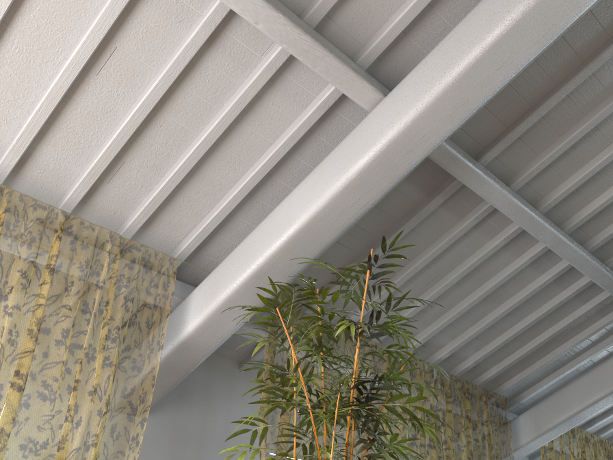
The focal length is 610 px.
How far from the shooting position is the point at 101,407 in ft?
29.6

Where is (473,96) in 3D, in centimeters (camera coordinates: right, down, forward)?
(88, -70, 322)

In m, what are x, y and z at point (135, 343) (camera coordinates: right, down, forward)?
(-2.76, 1.84, 9.74)

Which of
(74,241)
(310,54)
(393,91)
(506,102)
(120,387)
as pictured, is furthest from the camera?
(74,241)

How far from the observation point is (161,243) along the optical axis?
13.8 ft

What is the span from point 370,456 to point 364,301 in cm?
83

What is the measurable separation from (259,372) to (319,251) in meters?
0.82

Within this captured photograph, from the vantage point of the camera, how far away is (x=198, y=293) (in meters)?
4.12

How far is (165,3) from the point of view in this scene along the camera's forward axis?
3103 millimetres

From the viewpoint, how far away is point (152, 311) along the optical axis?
9.17m

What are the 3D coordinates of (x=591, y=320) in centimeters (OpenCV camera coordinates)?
(291, 92, 623)

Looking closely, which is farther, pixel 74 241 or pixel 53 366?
pixel 74 241

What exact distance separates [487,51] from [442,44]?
0.29m

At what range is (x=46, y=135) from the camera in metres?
3.46

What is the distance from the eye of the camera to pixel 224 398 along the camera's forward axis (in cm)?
517

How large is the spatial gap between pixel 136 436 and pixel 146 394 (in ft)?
3.00

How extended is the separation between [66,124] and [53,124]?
7 cm

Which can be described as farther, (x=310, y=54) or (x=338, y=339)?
(x=338, y=339)

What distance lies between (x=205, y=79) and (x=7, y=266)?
26.3 ft

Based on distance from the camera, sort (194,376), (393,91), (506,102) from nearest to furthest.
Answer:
1. (393,91)
2. (506,102)
3. (194,376)

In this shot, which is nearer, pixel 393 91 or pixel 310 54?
pixel 310 54

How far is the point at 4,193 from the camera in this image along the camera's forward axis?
10.2 meters

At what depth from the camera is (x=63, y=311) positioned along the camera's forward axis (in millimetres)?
9806
